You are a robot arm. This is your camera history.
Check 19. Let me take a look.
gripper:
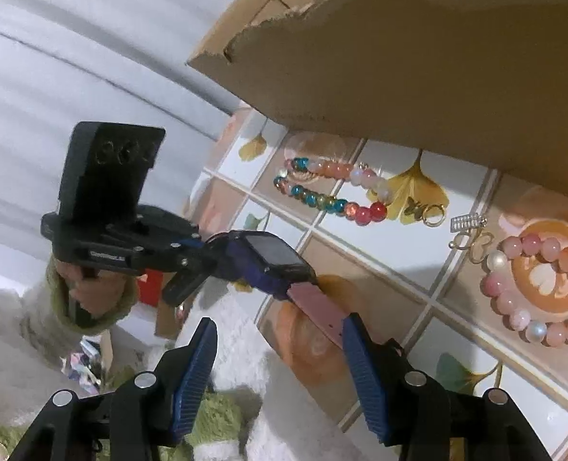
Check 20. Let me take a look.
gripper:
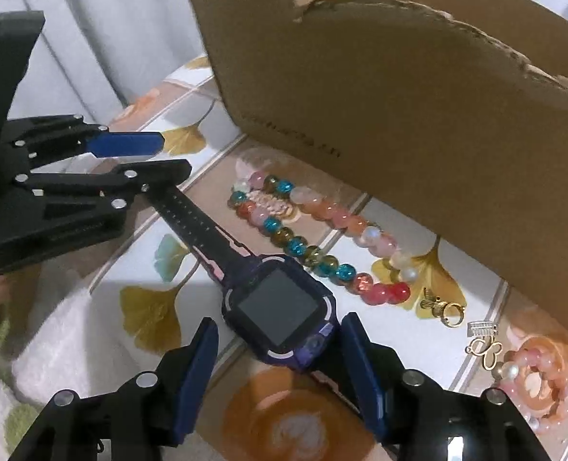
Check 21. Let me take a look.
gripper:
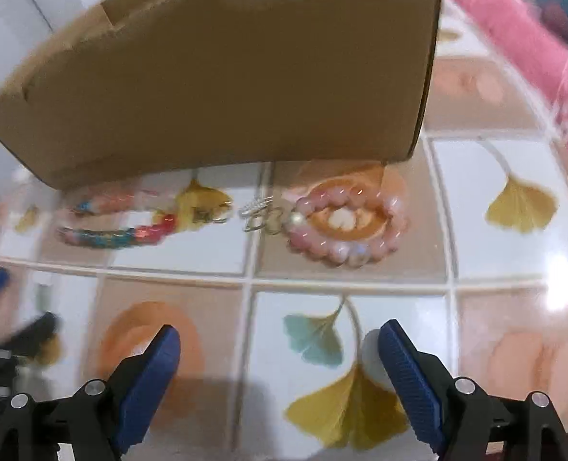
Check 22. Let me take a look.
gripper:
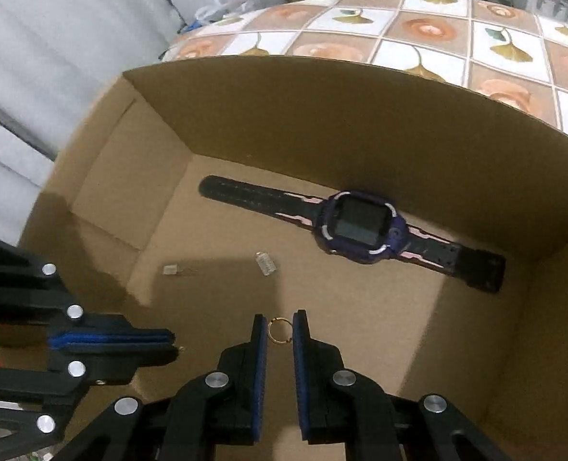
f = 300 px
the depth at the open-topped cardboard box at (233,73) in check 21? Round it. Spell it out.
thirteen centimetres

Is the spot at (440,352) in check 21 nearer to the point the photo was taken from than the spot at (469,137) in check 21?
yes

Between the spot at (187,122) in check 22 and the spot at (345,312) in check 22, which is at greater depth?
the spot at (187,122) in check 22

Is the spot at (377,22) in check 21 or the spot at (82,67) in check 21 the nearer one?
the spot at (377,22) in check 21

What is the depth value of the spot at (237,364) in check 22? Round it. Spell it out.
eight centimetres

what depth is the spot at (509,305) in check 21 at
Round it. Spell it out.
eleven centimetres

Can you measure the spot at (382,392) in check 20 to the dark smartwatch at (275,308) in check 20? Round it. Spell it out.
six centimetres

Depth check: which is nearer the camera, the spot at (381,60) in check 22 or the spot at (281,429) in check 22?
the spot at (281,429) in check 22

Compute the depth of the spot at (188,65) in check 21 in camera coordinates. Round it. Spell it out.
thirteen centimetres

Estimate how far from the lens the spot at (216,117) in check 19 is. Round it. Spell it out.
one hundred twenty-four centimetres

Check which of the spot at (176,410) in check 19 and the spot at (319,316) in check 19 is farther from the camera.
the spot at (319,316) in check 19

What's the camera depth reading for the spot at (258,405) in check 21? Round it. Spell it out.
eleven centimetres

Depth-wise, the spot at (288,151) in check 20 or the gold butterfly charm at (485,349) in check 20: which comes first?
the gold butterfly charm at (485,349) in check 20

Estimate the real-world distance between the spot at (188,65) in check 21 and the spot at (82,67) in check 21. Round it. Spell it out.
seven centimetres

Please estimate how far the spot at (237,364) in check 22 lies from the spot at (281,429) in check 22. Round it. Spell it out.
eleven centimetres

